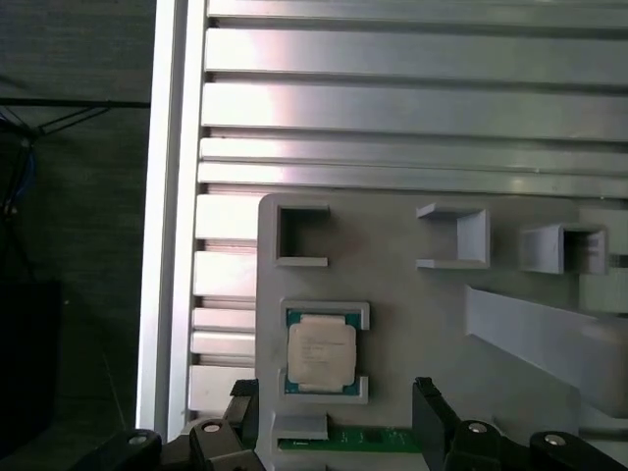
### Compute the depth of the surface at (74, 380) in camera coordinates. In mm, please. Tell me briefly.
1112 millimetres from the camera.

### Compute the depth of the cpu seen at (321, 354) in camera coordinates. In mm, please. Tell me briefly.
246 millimetres from the camera.

### Compute the depth of the surface at (172, 178) in camera coordinates. In mm, please. Tell me briefly.
276 millimetres from the camera.

### Compute the depth of the surface at (220, 392) in camera coordinates. In mm, please. Tell me briefly.
268 millimetres from the camera.

### Compute the depth of the surface at (232, 47) in camera coordinates. In mm, please. Tell me briefly.
276 millimetres from the camera.

### Compute the depth of the surface at (444, 171) in camera coordinates. In mm, please. Tell me briefly.
270 millimetres from the camera.

